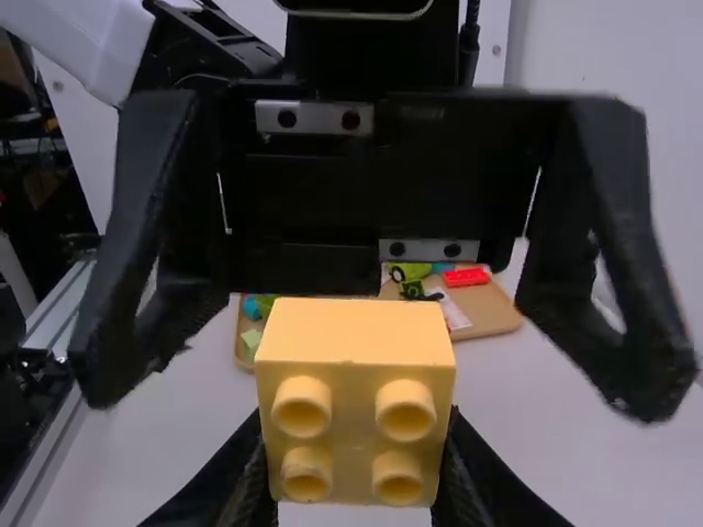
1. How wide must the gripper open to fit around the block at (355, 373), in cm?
3.1 cm.
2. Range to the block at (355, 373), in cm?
6.6 cm.
